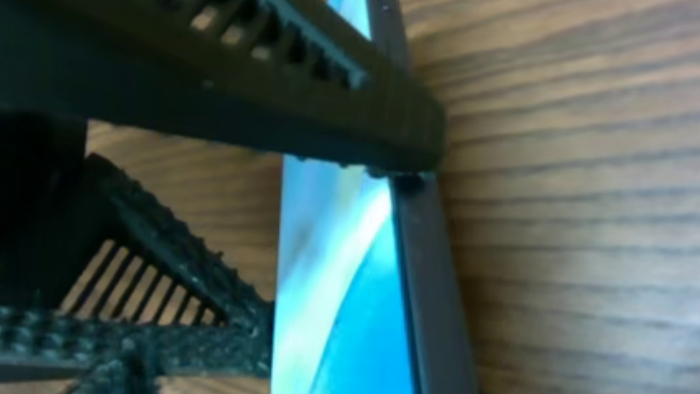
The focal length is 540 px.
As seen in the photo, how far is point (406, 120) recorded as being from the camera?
0.081 metres

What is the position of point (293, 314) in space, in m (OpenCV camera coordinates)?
(-0.012, 0.025, 0.115)

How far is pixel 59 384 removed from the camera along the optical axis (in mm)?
223

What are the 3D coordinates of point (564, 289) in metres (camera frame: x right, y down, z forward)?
(0.053, 0.023, 0.141)

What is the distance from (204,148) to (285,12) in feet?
0.519

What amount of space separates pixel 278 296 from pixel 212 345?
0.80 inches

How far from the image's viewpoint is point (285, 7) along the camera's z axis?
0.081m

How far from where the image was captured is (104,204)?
0.142 metres

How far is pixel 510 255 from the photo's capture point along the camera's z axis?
0.150 metres

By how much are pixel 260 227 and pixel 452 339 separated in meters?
0.134

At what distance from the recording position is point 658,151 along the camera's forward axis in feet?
0.463

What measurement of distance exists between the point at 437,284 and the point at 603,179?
9.0 centimetres

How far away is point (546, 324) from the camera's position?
5.51 inches

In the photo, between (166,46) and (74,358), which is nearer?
(166,46)

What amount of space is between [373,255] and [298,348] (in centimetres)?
3.6

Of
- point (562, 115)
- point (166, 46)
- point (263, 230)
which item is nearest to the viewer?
point (166, 46)

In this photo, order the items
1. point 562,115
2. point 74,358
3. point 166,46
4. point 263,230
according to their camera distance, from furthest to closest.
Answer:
point 263,230
point 562,115
point 74,358
point 166,46

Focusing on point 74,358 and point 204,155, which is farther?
point 204,155

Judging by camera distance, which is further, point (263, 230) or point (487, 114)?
point (263, 230)

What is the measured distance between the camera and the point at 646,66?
14.9 centimetres

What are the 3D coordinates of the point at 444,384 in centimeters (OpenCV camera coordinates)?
(1.1, 2.3, 6.7)

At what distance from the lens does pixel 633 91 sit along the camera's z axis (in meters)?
0.149

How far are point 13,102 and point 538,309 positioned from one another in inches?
5.00
